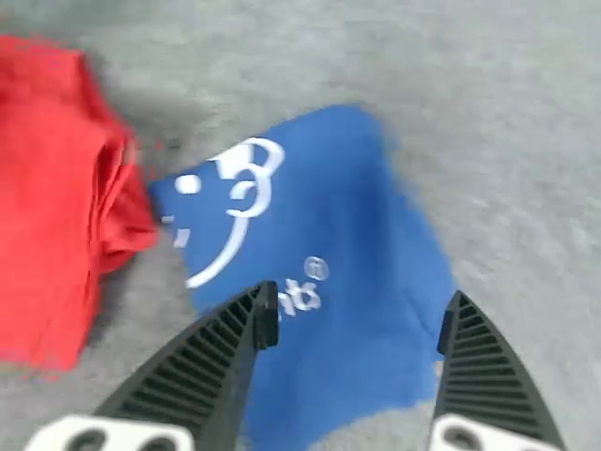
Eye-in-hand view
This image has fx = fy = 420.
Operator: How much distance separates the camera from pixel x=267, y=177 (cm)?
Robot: Its depth is about 23cm.
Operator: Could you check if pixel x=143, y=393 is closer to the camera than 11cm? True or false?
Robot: true
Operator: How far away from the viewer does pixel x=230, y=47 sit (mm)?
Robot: It's roughly 256mm from the lens.
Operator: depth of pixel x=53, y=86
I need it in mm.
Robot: The depth is 205mm.
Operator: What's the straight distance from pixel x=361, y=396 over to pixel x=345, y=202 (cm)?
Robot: I'd say 11cm.
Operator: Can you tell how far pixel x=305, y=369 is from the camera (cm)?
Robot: Its depth is about 23cm.
